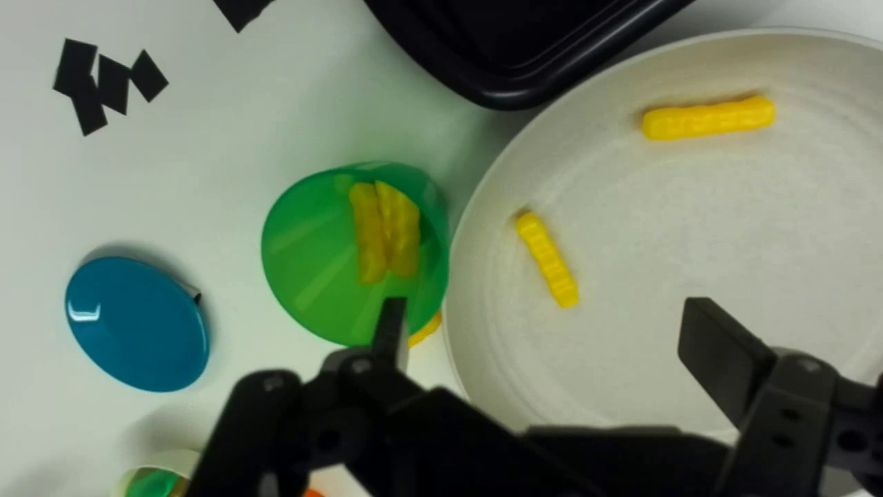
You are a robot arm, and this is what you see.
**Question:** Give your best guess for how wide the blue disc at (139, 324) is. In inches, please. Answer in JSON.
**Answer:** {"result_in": 4.0}

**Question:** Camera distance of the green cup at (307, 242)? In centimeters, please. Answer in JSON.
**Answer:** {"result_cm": 23.8}

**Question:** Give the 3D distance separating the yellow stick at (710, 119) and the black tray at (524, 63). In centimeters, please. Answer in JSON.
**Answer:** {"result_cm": 8.7}

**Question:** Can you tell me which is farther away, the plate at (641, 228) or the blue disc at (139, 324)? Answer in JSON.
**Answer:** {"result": "blue disc"}

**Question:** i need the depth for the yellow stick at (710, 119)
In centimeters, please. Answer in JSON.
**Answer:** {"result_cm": 22.5}

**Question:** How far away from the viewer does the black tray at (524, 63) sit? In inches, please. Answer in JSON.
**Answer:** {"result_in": 9.4}

